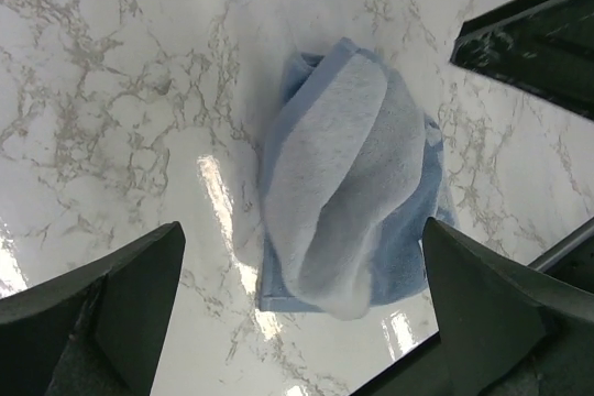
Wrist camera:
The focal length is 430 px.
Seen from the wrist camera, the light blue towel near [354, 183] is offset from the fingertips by 4 centimeters right.
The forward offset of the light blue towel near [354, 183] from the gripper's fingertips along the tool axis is 12 centimeters.
